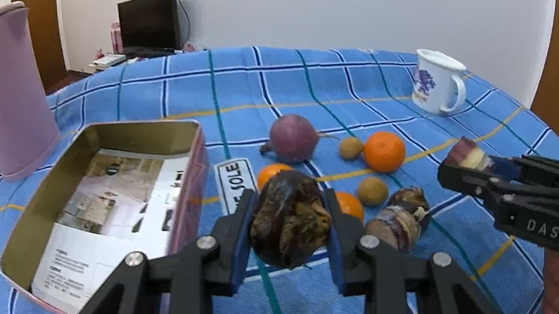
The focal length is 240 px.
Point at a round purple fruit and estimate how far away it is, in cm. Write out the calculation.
Position in the image: (294, 138)
Opposite edges: (270, 129), (314, 150)
Span in pixels = sqrt((314 - 270)^2 + (150 - 129)^2) = 49 px
Real span ≈ 4.8 cm
Depth = focal length * real span / span in pixels = 240 * 4.8 / 49 = 23.5 cm
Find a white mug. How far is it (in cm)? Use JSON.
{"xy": [437, 82], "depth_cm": 35.2}
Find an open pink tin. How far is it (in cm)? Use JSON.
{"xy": [144, 126], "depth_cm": 22.3}
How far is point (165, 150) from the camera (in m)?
0.244
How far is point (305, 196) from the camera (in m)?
0.095
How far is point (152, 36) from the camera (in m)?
1.587
